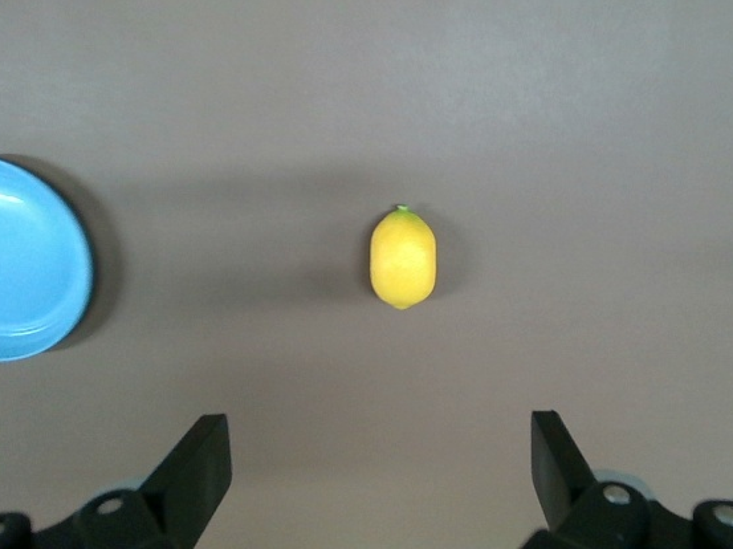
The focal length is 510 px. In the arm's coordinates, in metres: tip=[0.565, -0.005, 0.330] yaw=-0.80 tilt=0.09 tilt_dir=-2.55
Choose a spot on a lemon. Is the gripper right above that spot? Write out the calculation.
Lemon: pixel (403, 260)
Where the gripper would land: (404, 237)
Offset right in the picture ≈ -0.002 m
Offset up in the picture ≈ -0.019 m
Picture right, in the arm's axes = (cos(yaw), sin(yaw)) = (cos(-0.80), sin(-0.80)) = (0.697, -0.717)
Picture up, in the arm's axes = (-sin(yaw), cos(yaw)) = (0.717, 0.697)
Move = offset right × picture right + offset up × picture up = -0.002 × (0.697, -0.717) + (-0.019) × (0.717, 0.697) = (-0.015, -0.012) m
New position = tip + move = (0.565, -0.005) + (-0.015, -0.012) = (0.550, -0.017) m
Distance to move = √((-0.015)² + (-0.012)²) = 0.019 m
Lined up (within 0.02 m)? 0.019 < 0.02, so yes
